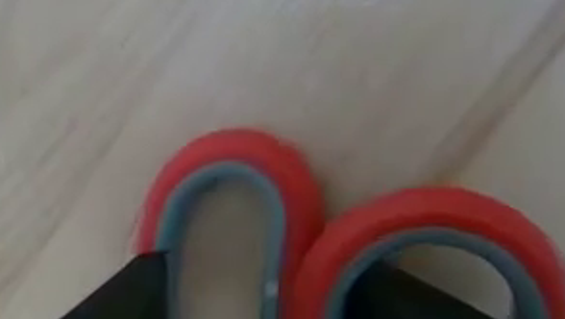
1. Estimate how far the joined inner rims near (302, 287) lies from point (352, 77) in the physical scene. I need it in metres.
The direct distance between point (352, 77) and the joined inner rims near (302, 287) works out to 0.033 metres.
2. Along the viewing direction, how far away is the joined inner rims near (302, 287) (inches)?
The estimated depth of the joined inner rims near (302, 287) from the camera is 3.7 inches.
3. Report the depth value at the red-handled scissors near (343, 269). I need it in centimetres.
The range from the camera to the red-handled scissors near (343, 269) is 9.3 centimetres.
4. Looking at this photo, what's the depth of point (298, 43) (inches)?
In camera coordinates, point (298, 43) has a depth of 4.0 inches.
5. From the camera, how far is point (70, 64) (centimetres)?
From the viewpoint of this photo, point (70, 64) is 10.6 centimetres away.
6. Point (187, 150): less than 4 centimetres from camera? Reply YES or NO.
NO.
